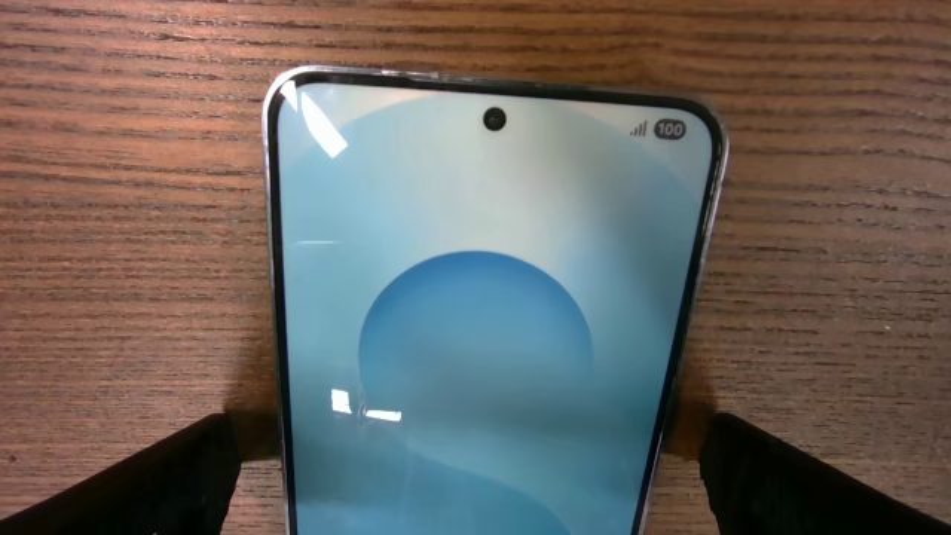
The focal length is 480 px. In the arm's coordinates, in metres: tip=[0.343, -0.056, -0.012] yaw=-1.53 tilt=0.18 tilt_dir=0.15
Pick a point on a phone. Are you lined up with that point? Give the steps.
Phone: at (494, 205)
Where the gripper would land: (472, 438)
Offset right in the picture: about 0.003 m
Offset up in the picture: about 0.046 m
Picture right, in the arm's axes = (cos(yaw), sin(yaw)) = (cos(-1.53), sin(-1.53)) = (0.041, -0.999)
Picture up, in the arm's axes = (-sin(yaw), cos(yaw)) = (0.999, 0.041)
Move = offset right * picture right + offset up * picture up = 0.003 * (0.041, -0.999) + 0.046 * (0.999, 0.041) = (0.046, -0.001) m
Goal = tip + move = (0.343, -0.056) + (0.046, -0.001) = (0.389, -0.057) m
Distance to move = sqrt(0.046^2 + (-0.001)^2) = 0.046 m
Lined up (within 0.02 m)? 0.046 >= 0.02, so no
